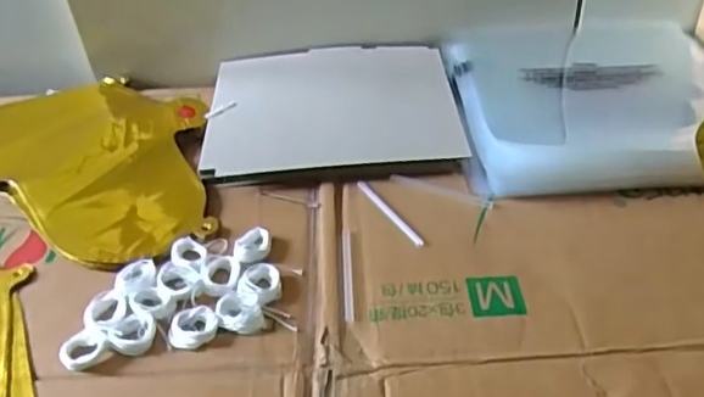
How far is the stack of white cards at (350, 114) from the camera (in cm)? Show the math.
Edges: (202, 140), (462, 123)
Physical size ~ 22.4 cm
Apparent size = sqrt((462 - 202)**2 + (140 - 123)**2) = 261 px
Focal length ~ 720 px
Distance = focal length * physical size / apparent size = 720 * 22.4 / 261 = 61.8 cm
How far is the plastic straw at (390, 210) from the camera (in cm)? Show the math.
Edges: (358, 181), (423, 246)
Physical size ~ 6.7 cm
Apparent size = sqrt((423 - 358)**2 + (246 - 181)**2) = 92 px
Distance = focal length * physical size / apparent size = 720 * 6.7 / 92 = 52.4 cm
